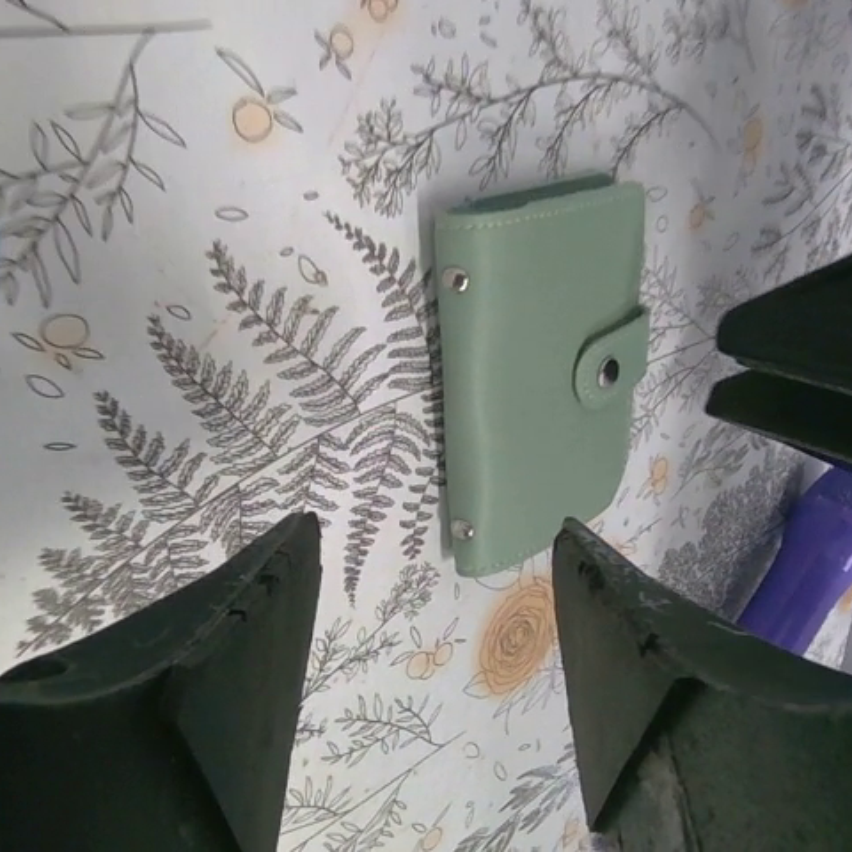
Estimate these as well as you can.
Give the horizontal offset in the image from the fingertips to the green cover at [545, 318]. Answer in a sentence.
It comes to 30 mm to the right.
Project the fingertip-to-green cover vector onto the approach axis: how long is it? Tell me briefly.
About 75 mm, forward only.
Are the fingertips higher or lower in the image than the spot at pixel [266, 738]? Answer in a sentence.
The fingertips are higher in the image.
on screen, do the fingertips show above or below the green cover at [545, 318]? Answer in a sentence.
The fingertips appear below the green cover at [545, 318] in the camera image.
